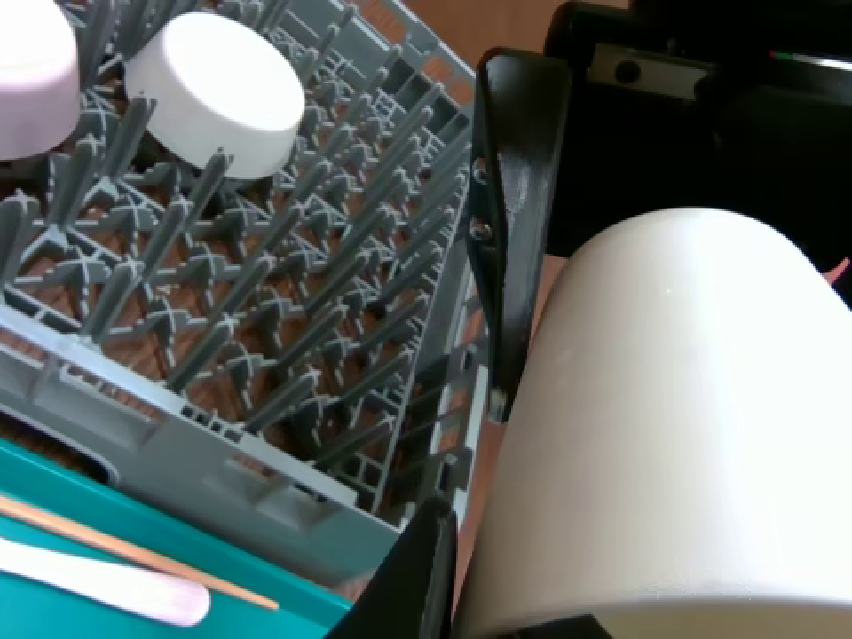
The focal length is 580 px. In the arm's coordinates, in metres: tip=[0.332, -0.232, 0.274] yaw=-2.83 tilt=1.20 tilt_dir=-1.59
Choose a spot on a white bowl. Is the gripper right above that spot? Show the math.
White bowl: at (217, 78)
Where the gripper would land: (463, 525)
Gap right in the picture ≈ -0.055 m
Gap up in the picture ≈ 0.316 m
Picture right, in the arm's axes = (cos(yaw), sin(yaw)) = (cos(-2.83), sin(-2.83)) = (-0.952, -0.307)
Picture up, in the arm's axes = (-sin(yaw), cos(yaw)) = (0.307, -0.952)
Move = gap right * picture right + gap up * picture up = -0.055 * (-0.952, -0.307) + 0.316 * (0.307, -0.952) = (0.149, -0.284) m
Goal = tip + move = (0.332, -0.232) + (0.149, -0.284) = (0.481, -0.516) m
Distance to move = sqrt(0.149^2 + (-0.284)^2) = 0.321 m
Lined up (within 0.02 m)? 0.321 >= 0.02, so no
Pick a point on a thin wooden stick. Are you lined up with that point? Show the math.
Thin wooden stick: at (45, 520)
Where the gripper would land: (463, 525)
Gap right in the picture ≈ -0.038 m
Gap up in the picture ≈ 0.053 m
Picture right, in the arm's axes = (cos(yaw), sin(yaw)) = (cos(-2.83), sin(-2.83)) = (-0.952, -0.307)
Picture up, in the arm's axes = (-sin(yaw), cos(yaw)) = (0.307, -0.952)
Move = gap right * picture right + gap up * picture up = -0.038 * (-0.952, -0.307) + 0.053 * (0.307, -0.952) = (0.052, -0.039) m
Goal = tip + move = (0.332, -0.232) + (0.052, -0.039) = (0.384, -0.271) m
Distance to move = sqrt(0.052^2 + (-0.039)^2) = 0.065 m
Lined up (within 0.02 m)? 0.065 >= 0.02, so no
